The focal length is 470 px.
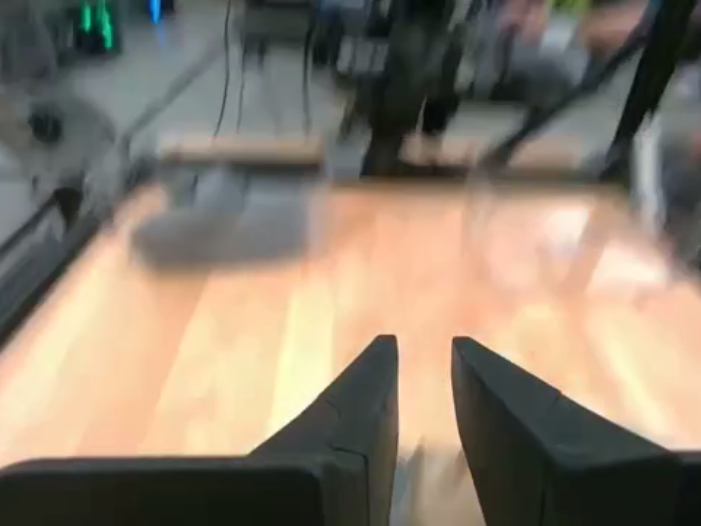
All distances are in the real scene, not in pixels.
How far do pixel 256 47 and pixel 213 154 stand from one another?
18.11 inches

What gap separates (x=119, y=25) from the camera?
4.96 meters

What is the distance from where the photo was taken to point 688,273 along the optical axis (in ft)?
1.77

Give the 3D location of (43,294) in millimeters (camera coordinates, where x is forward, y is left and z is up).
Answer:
(505, 319, -33)

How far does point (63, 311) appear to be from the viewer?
487 mm

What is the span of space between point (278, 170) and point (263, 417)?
449mm

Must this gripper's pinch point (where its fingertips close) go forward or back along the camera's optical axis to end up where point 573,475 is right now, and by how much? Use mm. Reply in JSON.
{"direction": "back", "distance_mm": 58}

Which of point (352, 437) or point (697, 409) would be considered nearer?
point (352, 437)

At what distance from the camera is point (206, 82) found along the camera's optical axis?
4.07m

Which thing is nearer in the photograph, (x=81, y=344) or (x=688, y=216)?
(x=81, y=344)

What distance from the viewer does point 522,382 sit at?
7.7 centimetres

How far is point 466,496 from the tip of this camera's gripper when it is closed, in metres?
0.27

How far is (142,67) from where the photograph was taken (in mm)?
4341

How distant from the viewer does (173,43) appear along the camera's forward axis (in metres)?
5.05

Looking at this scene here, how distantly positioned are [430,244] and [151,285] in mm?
327

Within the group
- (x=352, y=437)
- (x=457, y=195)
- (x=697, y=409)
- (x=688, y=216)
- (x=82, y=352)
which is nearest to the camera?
(x=352, y=437)

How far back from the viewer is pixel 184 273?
54.1cm

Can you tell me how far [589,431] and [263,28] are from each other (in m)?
1.14

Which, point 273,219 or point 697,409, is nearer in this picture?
point 697,409

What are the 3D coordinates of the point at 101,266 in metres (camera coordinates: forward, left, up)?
(0.550, 0.282, -0.004)

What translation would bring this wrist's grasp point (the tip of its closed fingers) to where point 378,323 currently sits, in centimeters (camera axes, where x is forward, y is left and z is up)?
(36.7, -1.3, -4.1)

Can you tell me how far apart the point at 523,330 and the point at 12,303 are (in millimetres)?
502

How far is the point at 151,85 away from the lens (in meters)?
3.95

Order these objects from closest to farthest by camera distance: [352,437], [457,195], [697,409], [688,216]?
[352,437] → [697,409] → [688,216] → [457,195]

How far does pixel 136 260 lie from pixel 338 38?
1.108 ft

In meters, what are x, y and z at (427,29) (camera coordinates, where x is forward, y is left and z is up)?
(0.499, -0.082, 0.248)

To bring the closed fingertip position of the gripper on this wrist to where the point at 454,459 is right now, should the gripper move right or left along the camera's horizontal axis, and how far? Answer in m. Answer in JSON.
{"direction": "right", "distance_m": 0.064}
